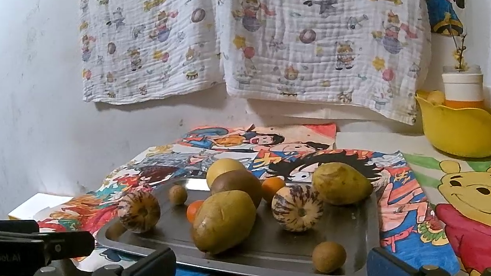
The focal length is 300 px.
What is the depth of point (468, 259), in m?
0.239
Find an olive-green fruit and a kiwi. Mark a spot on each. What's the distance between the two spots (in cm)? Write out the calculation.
Olive-green fruit: pixel (339, 183), depth ≈ 34.1 cm
Kiwi: pixel (233, 180), depth ≈ 33.4 cm
Offset in the image plane ≈ 12.2 cm
Depth offset = 34.1 − 33.4 = 0.7 cm
Total distance = √(offset in the image plane² + depth offset²) = √(12.2² + 0.7²) = 12.2 cm
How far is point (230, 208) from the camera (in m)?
0.280
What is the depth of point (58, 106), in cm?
88.3
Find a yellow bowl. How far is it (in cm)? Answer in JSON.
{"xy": [466, 132], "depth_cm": 42.1}
